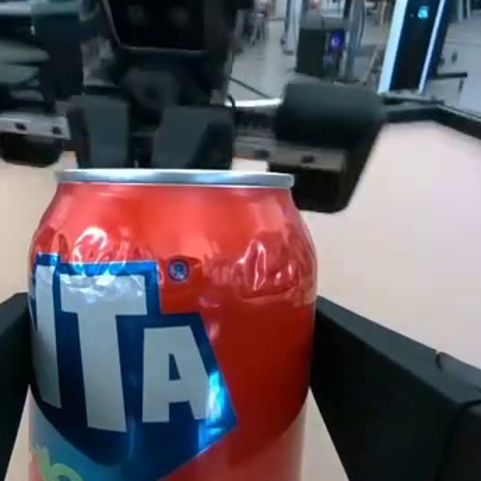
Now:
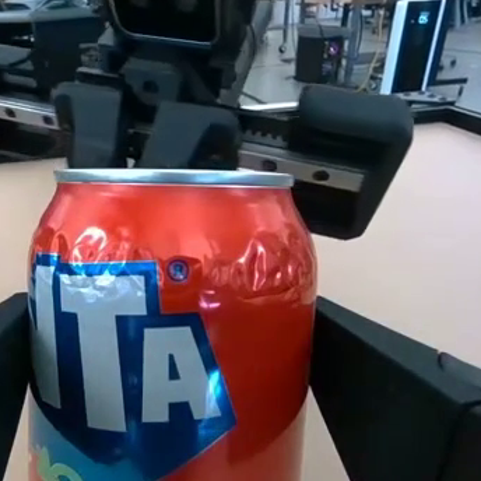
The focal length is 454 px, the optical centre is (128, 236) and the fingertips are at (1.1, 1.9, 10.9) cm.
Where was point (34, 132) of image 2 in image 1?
[43, 141]
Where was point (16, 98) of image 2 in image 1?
[24, 112]
